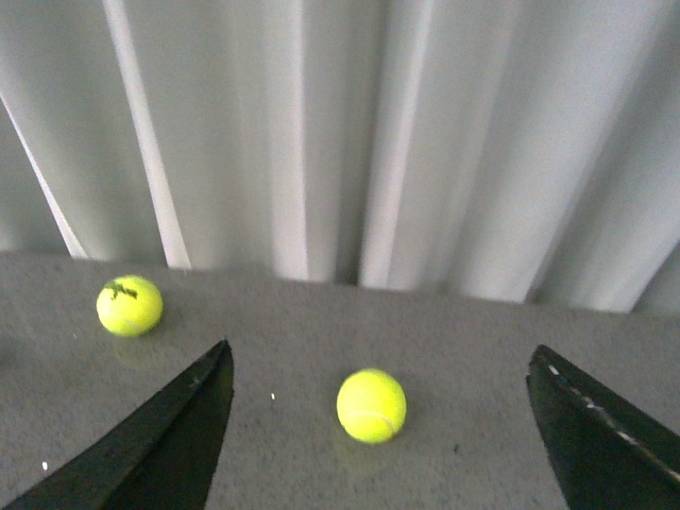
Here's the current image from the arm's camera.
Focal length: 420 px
Q: Estimate the distance between the camera and the spot at pixel (x=194, y=72). Give it in meters.
A: around 0.443 m
Q: the spot at pixel (x=46, y=165) further than 0.9 m from cam
(yes/no)
A: no
Q: Between the spot at pixel (x=480, y=162) and the spot at pixel (x=46, y=165), what's the distance? Give it in meters.
A: around 0.513 m
